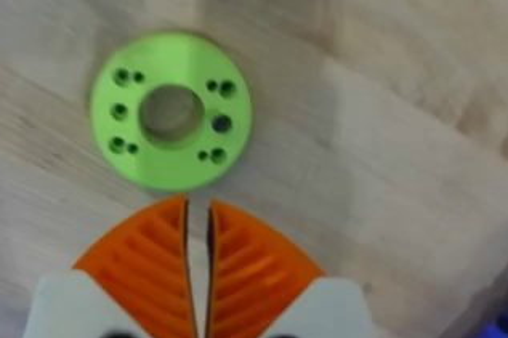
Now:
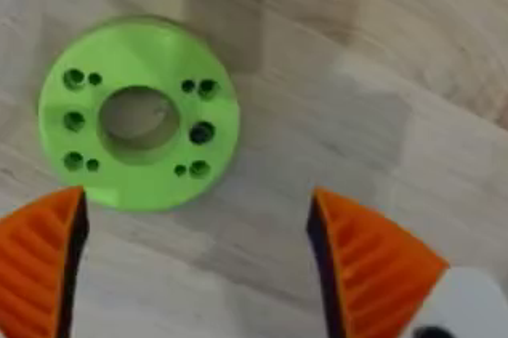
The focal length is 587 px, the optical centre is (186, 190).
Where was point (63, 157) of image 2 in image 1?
[108, 141]
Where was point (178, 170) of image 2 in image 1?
[201, 155]
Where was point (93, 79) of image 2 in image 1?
[137, 77]
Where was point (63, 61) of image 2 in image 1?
[112, 63]
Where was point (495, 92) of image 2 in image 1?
[456, 103]
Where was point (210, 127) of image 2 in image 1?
[228, 120]
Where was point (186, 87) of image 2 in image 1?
[210, 86]
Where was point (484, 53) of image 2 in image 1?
[446, 70]
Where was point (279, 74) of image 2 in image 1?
[283, 81]
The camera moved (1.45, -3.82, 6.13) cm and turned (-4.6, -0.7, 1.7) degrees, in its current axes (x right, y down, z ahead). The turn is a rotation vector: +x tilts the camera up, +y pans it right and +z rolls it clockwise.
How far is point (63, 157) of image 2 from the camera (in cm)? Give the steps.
Same point in image 1: (108, 141)
Lens distortion: small
Corrected for the turn = (108, 141) rotated by (4.6, 0.7, -1.7) degrees = (112, 96)
Parallax in y = 96 - 157 = -61 px
Pixels from centre = 96 - 190 = -94 px
Depth = (focal length * move down - pixels from centre * move ahead) / parallax = (587 * (-3.82) - (-94) * 6.13) / (-61) = (-2242.34 - (-576.22)) / (-61) = -1666.12 / (-61) = 27.3 cm
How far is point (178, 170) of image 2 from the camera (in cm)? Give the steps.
Same point in image 1: (201, 155)
Lens distortion: small
Corrected for the turn = (201, 155) rotated by (4.6, 0.7, -1.7) degrees = (207, 107)
Parallax in y = 107 - 170 = -63 px
Pixels from centre = 107 - 190 = -83 px
Depth = (focal length * move down - pixels from centre * move ahead) / parallax = (587 * (-3.82) - (-83) * 6.13) / (-63) = (-2242.34 - (-508.79)) / (-63) = -1733.55 / (-63) = 27.5 cm
